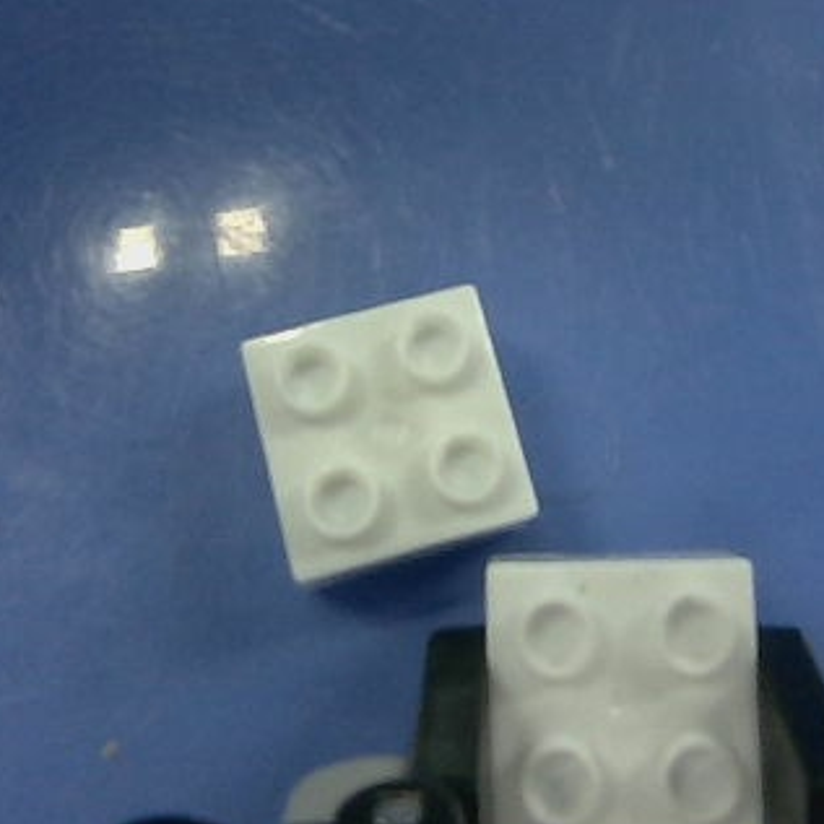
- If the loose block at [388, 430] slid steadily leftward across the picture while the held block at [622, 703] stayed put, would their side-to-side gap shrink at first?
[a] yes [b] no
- b
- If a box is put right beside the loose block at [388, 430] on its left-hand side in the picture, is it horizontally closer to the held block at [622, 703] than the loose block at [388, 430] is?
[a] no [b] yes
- a
